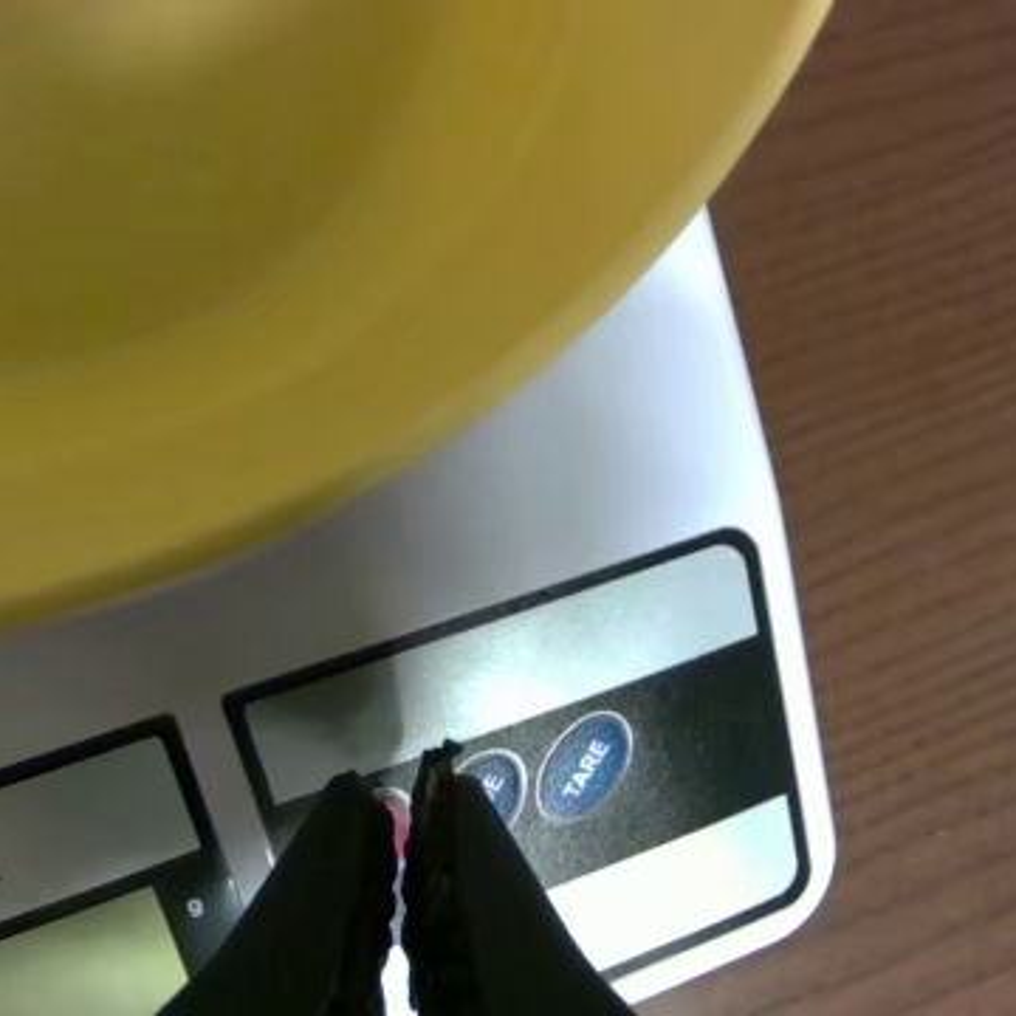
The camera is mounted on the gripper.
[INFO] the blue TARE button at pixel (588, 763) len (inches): 0.6
